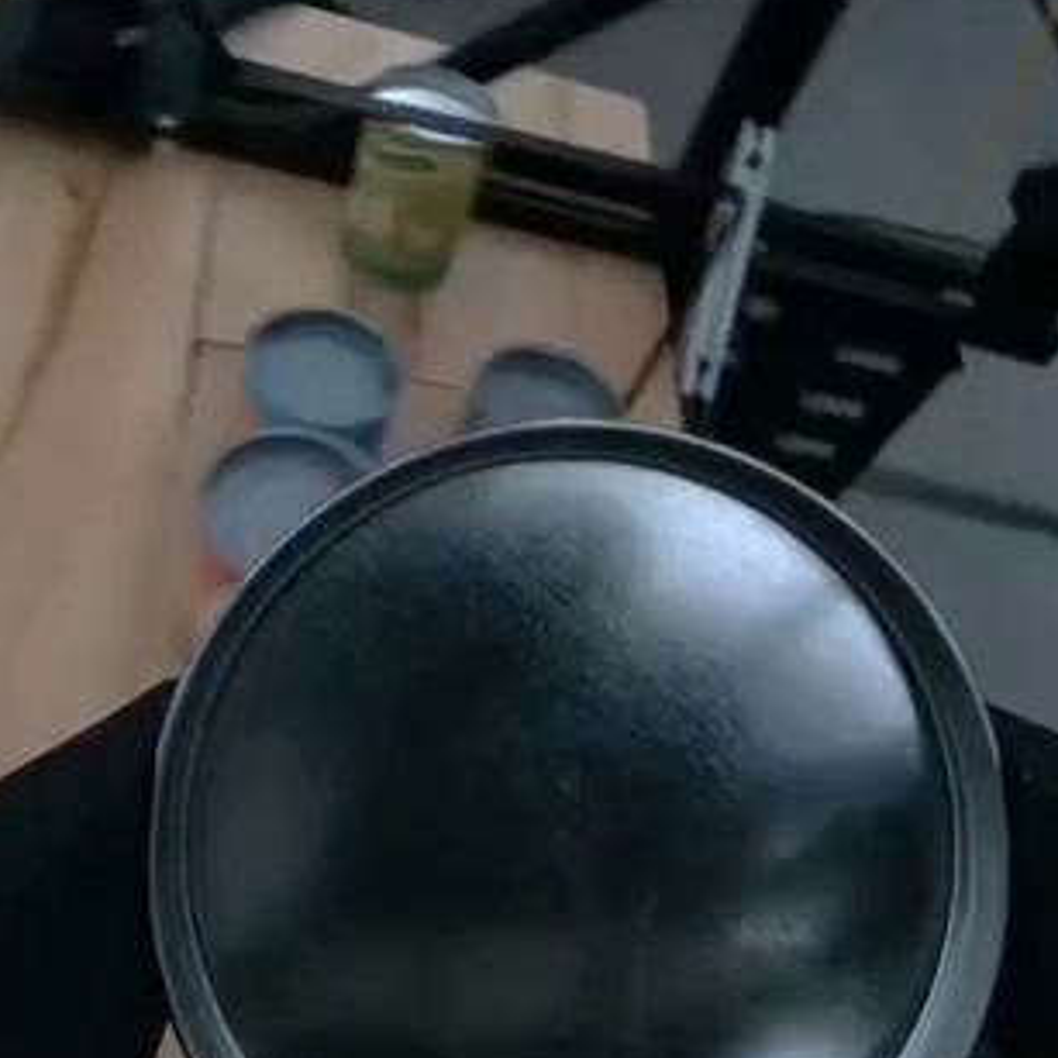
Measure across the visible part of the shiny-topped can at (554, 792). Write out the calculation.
Actual span ≈ 6.6 cm
Opposite edges: (156, 792), (997, 792)
Apparent span = 997 - 156 = 841 px
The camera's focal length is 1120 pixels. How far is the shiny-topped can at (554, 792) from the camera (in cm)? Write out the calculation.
Depth = focal length * actual span / apparent span = 1120 * 6.6 / 841 = 8.8 cm
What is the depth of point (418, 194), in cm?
57.7
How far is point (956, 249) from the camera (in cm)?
76.0
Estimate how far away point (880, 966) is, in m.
0.085
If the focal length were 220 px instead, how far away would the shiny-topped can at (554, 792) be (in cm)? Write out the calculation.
Depth = focal length * actual span / apparent span = 220 * 6.6 / 841 = 1.7 cm
